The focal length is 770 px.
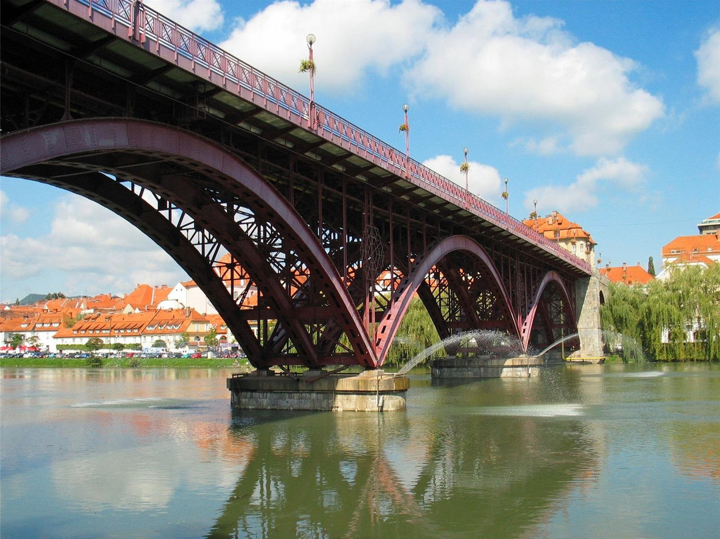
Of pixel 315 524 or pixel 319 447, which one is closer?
pixel 315 524

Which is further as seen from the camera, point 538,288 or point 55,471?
point 538,288

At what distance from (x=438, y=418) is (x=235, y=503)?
15280 millimetres

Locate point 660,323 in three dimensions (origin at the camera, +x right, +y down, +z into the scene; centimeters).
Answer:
(2801, 507, 7138)

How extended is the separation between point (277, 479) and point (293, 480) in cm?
42

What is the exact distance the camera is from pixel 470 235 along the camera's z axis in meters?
48.8

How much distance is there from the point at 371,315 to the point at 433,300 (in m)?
20.7

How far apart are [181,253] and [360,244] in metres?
8.12

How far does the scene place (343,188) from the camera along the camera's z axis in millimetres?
31016

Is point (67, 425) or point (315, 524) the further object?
point (67, 425)

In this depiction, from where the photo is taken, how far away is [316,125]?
26516 mm

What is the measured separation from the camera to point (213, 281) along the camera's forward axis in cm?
3095

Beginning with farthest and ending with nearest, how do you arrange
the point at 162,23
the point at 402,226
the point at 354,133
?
the point at 402,226, the point at 354,133, the point at 162,23

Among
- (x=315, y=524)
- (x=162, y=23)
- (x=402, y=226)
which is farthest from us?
(x=402, y=226)

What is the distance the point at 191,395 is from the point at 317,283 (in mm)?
18711

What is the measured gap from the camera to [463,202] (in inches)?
1608

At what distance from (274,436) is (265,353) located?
771 cm

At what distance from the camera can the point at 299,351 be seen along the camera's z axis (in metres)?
32.1

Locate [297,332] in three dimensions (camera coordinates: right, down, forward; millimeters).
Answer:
(-2572, 2572, 31250)

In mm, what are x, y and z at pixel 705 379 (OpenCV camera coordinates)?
(21820, 6965, 48312)

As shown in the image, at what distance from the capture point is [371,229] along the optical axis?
33.1m

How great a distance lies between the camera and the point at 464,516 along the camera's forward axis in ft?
50.1

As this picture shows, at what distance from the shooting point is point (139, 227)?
28.3m
